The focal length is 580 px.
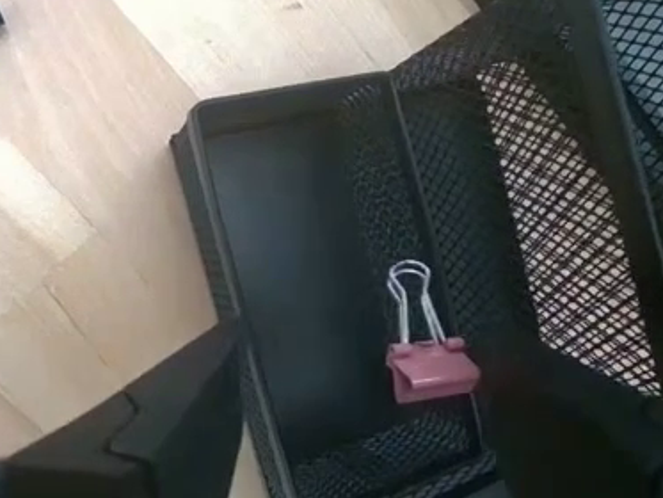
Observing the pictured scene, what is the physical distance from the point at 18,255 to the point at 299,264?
77 millimetres

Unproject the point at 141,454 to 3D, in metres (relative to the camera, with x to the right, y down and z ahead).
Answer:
(-0.020, 0.021, 0.058)

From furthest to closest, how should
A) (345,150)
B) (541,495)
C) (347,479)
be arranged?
(345,150)
(347,479)
(541,495)

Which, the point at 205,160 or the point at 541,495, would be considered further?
the point at 205,160

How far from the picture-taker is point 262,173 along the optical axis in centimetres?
17.0

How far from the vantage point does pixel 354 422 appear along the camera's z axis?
0.178m

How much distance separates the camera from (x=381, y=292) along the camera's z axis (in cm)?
18.2

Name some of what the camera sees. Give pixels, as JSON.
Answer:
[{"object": "pink binder clip", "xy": [425, 365]}]

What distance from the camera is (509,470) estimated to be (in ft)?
0.292

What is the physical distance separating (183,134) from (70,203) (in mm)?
37

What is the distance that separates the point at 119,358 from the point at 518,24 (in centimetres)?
12.6

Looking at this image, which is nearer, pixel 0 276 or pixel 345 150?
pixel 0 276

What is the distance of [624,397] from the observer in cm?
7.6

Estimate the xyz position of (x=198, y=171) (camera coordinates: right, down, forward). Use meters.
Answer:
(-0.031, -0.018, 0.131)

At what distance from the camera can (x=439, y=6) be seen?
199mm

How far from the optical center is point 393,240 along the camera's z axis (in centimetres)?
17.0

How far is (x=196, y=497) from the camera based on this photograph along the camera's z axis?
78 mm

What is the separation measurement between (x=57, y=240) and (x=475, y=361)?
11.0cm
